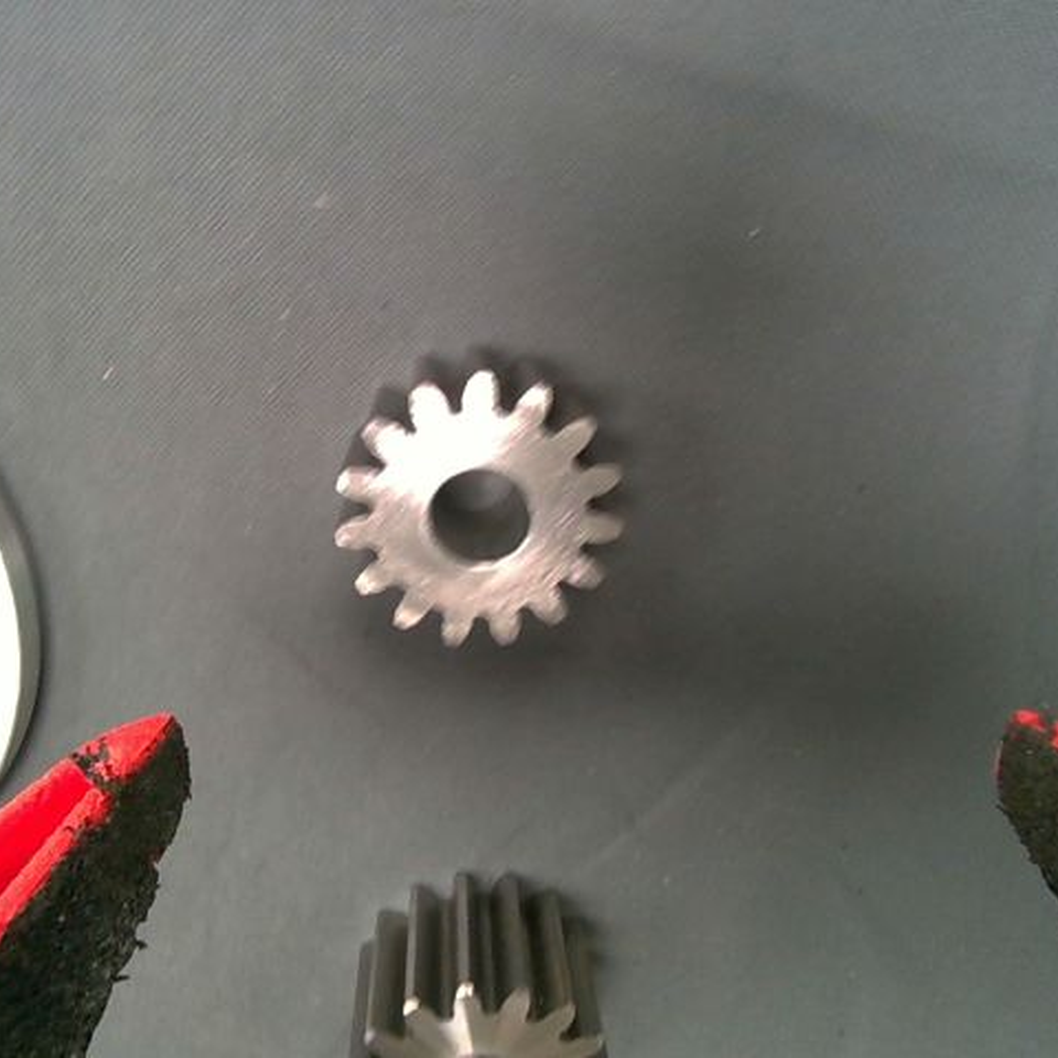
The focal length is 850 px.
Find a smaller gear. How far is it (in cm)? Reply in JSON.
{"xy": [477, 975], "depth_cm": 15.7}
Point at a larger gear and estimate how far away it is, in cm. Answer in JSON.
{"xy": [481, 439], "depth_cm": 12.0}
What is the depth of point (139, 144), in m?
0.122
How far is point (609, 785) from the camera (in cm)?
17.2
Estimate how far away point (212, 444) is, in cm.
13.8
